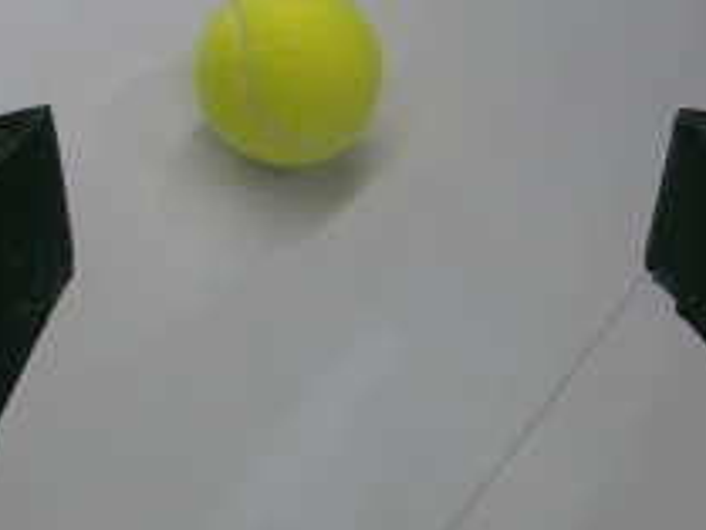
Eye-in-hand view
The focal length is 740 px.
Query: I need to know if the point at (184, 383) is closer than 11 cm to the camera. (Y/N)
Result: N
Query: is the point at (396, 52) more distant from the lens than the point at (69, 349)
(Y/N)
Result: Y
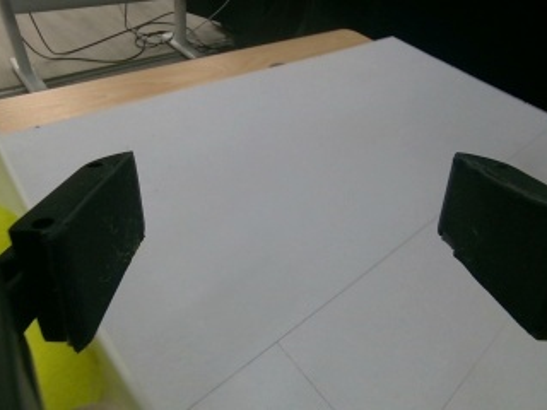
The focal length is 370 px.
Query: I need to know if the point at (409, 197) is closer than 50 cm to the camera. (Y/N)
Result: Y
Query: is the point at (359, 204) more distant from the lens than the point at (265, 60)
(Y/N)
Result: N
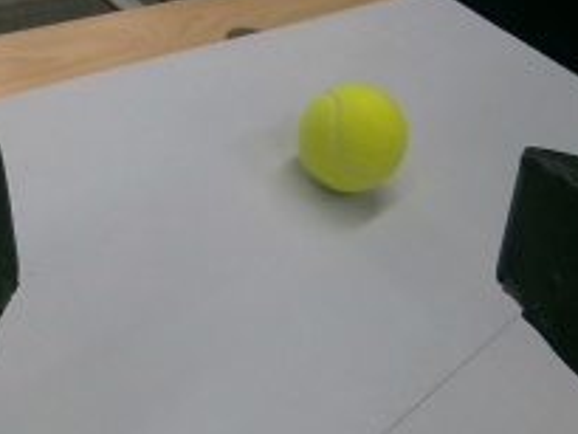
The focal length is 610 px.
Query: I need to know if the point at (272, 147) is closer than 90 cm to the camera. (Y/N)
Result: Y
Query: is the point at (218, 94) more distant from the lens than the point at (551, 263)
(Y/N)
Result: Y
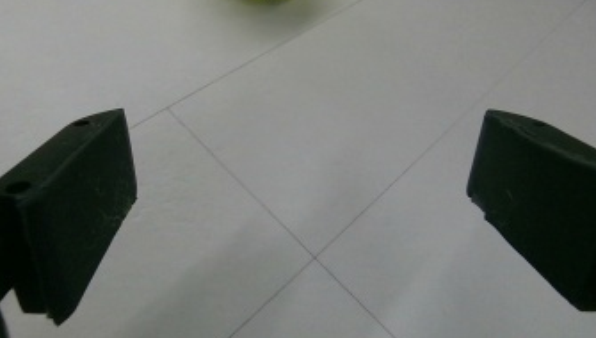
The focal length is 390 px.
Query: I need to know if the point at (203, 86) is closer than 30 cm to the camera. (Y/N)
Result: Y
Query: is the point at (440, 242) more distant from the lens than the point at (395, 41)
(Y/N)
Result: N
